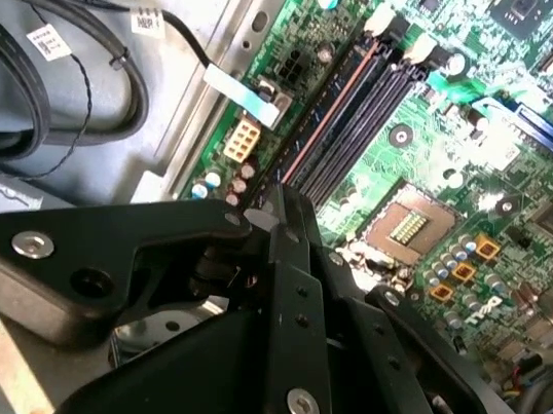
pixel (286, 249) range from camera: 0.112 m
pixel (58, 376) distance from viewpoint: 0.061 m
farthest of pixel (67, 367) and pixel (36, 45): pixel (36, 45)
